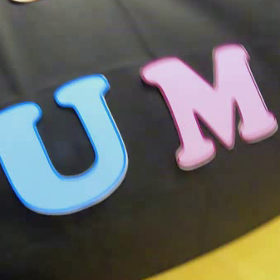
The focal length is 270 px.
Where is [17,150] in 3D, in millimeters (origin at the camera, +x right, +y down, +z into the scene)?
(-248, 19, 503)

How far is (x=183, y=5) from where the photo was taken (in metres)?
0.588

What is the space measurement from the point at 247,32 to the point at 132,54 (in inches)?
13.13

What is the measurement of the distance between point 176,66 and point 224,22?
217 mm

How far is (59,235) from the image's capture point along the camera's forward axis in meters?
0.530

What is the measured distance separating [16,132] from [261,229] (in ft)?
2.300

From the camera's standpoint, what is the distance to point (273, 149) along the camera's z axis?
0.655 meters

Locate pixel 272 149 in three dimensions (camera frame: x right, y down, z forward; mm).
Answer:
(359, 9, 654)

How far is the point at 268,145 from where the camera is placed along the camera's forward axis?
649 millimetres

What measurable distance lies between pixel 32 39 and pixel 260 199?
2.316 feet

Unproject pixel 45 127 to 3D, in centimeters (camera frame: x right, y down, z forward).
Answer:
(-18.9, -3.3, 52.0)

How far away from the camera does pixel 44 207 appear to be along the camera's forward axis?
514 mm

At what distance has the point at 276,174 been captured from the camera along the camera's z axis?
66.3 centimetres

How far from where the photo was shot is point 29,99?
51.4cm

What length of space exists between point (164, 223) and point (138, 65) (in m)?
0.407

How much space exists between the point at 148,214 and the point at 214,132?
263mm

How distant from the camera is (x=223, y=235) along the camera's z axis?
0.638 m

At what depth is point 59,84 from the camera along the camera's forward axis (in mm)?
529
